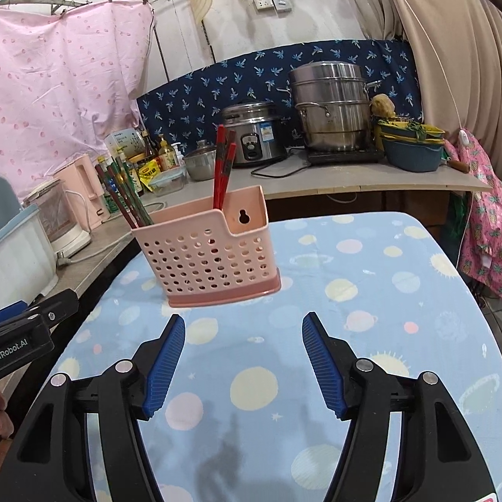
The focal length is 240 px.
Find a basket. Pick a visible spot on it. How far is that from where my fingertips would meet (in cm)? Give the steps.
Where the fingertips would meet: at (245, 325), depth ≈ 12.9 cm
Basket: at (206, 255), depth ≈ 31.5 cm
Ahead = object depth − fingertip depth = 31.5 − 12.9 = 18.6 cm
Right of the fingertips ≈ -5.0 cm
Down from the fingertips ≈ -4.2 cm
Straight-line distance = √(ahead² + right² + down²) = √(18.6² + (-5.0)² + (-4.2)²) = 19.7 cm
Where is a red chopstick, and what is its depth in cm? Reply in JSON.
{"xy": [221, 136], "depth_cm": 23.6}
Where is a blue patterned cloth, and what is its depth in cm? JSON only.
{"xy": [183, 110], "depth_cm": 104.2}
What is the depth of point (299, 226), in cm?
49.9
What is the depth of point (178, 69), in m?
0.973
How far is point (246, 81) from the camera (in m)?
0.892
